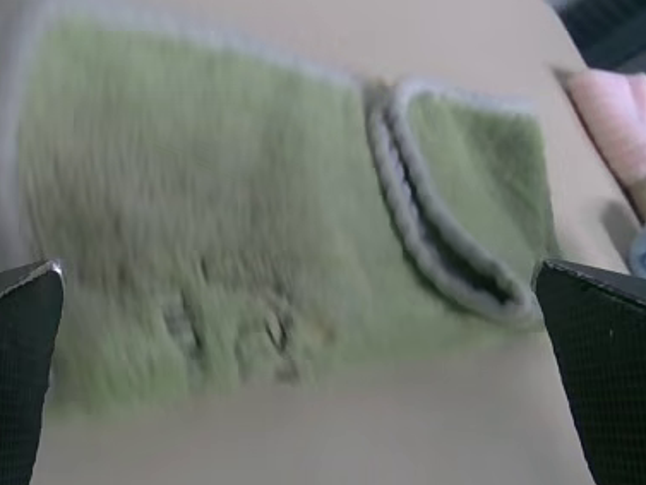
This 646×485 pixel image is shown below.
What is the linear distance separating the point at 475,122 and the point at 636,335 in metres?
0.270

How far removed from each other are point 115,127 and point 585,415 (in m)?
0.118

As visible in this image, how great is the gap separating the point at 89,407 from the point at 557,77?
69.2 centimetres

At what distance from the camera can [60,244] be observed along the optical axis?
0.133 meters

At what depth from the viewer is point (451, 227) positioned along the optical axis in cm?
25.9

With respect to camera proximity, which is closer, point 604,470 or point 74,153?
point 604,470

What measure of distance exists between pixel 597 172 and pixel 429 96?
0.398m

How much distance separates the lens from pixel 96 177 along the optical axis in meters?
0.146

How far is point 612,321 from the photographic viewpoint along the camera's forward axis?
0.086m

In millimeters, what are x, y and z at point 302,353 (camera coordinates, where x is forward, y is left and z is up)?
(177, 6, -29)

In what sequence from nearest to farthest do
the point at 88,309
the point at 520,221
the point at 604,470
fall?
1. the point at 604,470
2. the point at 88,309
3. the point at 520,221

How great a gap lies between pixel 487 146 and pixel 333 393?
7.84 inches

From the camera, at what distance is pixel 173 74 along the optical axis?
18.9cm

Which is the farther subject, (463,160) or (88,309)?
(463,160)

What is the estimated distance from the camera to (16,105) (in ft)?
0.460

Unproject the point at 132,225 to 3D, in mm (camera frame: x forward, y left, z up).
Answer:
(148, 43, 4)

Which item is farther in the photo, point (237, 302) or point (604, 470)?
point (237, 302)

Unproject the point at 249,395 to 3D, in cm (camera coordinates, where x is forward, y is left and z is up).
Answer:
(15.4, 1.7, -3.5)

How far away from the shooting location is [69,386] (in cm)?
12.1

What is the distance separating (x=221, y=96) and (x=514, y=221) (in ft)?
0.589

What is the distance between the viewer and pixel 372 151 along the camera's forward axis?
0.264m

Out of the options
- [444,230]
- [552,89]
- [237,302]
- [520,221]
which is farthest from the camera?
[552,89]

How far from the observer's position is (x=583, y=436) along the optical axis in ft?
0.311
